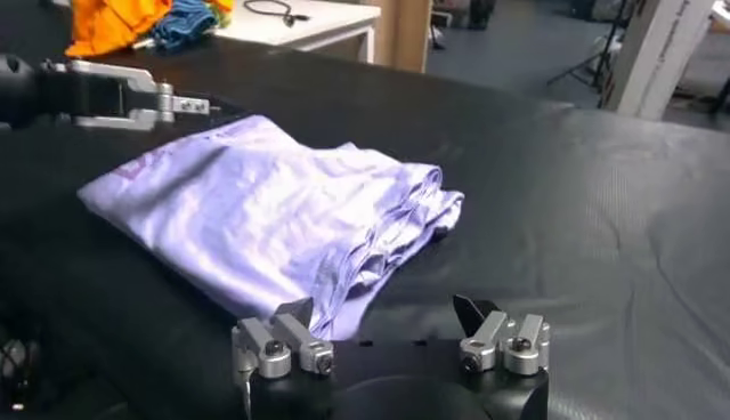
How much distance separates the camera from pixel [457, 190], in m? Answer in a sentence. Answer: From the lens, pixel [457, 190] is about 0.374 metres away.
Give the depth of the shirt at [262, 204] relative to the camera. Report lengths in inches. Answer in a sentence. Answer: The shirt at [262, 204] has a depth from the camera of 10.8 inches.
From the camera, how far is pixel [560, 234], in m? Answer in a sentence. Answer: Relative to the camera, pixel [560, 234] sits at a depth of 0.322 metres.
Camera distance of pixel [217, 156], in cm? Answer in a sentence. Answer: Along the camera's viewing axis, pixel [217, 156] is 31.4 centimetres out.
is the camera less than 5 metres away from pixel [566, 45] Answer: yes
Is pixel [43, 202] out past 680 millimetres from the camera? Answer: no
